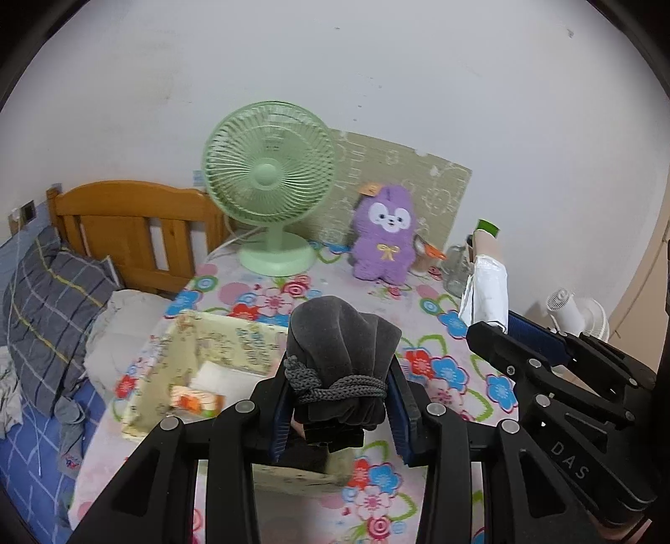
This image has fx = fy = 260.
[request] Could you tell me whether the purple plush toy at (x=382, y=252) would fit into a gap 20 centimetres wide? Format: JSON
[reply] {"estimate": true}
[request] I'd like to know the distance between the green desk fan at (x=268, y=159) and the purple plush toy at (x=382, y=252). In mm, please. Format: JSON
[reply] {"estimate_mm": 290}
